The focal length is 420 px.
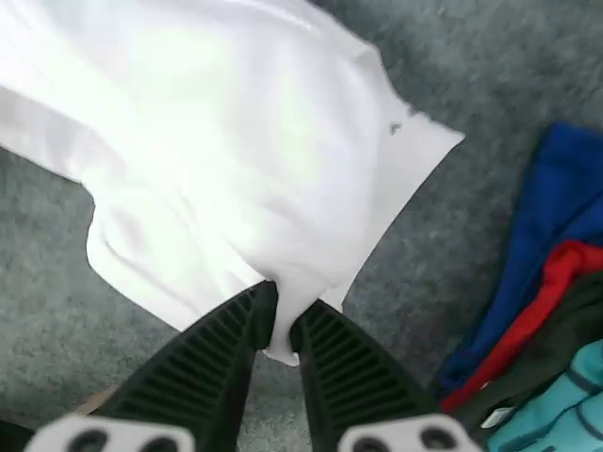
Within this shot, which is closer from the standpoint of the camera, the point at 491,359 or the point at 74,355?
the point at 491,359

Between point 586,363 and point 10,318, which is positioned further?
point 10,318

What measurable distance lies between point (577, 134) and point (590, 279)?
0.240 ft

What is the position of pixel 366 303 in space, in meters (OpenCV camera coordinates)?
(0.032, 0.044, 0.240)

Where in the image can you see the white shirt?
(236, 160)

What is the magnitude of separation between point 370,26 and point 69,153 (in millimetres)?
146

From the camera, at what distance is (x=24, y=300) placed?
229 mm

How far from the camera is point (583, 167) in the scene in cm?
20.8

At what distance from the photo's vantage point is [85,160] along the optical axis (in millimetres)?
187

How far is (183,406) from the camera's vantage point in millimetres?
83

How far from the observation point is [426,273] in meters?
0.236

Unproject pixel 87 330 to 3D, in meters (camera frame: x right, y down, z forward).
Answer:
(-0.124, 0.057, 0.237)

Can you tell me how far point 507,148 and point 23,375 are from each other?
0.294 meters

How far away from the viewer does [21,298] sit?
0.229m

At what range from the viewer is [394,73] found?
20.2 centimetres

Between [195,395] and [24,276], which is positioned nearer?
[195,395]

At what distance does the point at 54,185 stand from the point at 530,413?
0.807 ft

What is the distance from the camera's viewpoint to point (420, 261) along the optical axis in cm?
23.3
